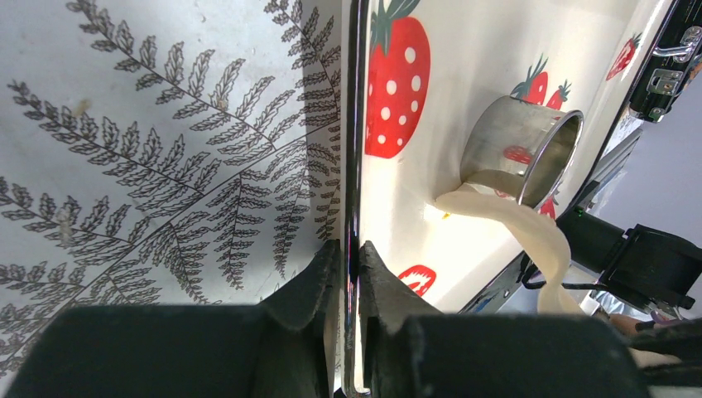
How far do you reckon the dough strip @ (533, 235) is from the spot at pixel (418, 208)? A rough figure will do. 53 mm.
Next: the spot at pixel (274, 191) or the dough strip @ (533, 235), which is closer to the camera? The spot at pixel (274, 191).
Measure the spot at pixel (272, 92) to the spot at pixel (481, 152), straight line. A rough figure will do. 119 mm.
